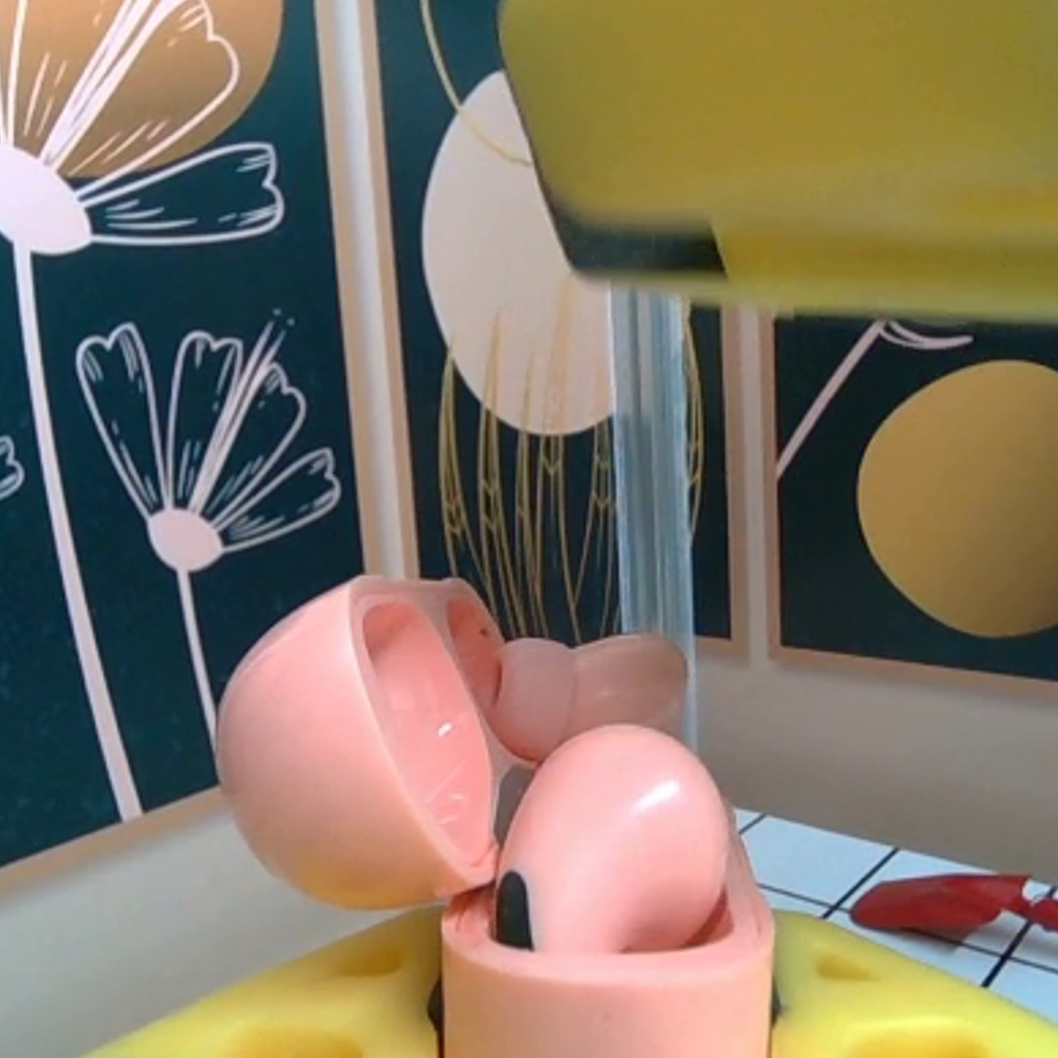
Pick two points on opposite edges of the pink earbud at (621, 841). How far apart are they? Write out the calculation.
Physical span ≈ 1.6 cm
Edge pixels: (510, 831), (730, 851)
Apparent span = sqrt((730 - 510)^2 + (851 - 831)^2) = 221 px
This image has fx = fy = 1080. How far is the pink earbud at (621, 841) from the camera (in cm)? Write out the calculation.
Depth = focal length * physical span / apparent span = 1080 * 1.6 / 221 = 7.8 cm
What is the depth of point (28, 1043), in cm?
50.4
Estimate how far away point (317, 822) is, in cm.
7.5
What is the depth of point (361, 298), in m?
0.628
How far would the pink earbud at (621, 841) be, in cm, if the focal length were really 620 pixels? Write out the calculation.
Depth = focal length * physical span / apparent span = 620 * 1.6 / 221 = 4.5 cm
